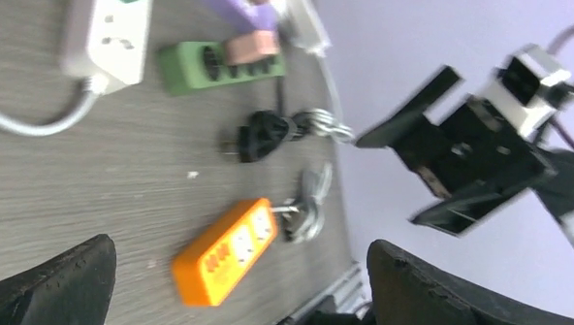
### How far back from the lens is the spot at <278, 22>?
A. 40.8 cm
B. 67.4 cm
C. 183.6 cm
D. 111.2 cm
B.

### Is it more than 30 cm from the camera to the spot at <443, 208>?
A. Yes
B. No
A.

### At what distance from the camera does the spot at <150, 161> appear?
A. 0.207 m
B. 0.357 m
B.

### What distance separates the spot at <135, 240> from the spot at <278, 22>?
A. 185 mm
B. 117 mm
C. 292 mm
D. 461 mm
D.

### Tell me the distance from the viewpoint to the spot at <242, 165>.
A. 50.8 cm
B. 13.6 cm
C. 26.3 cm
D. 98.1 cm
A.

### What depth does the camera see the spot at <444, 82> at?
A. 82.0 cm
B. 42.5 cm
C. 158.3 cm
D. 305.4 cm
B.

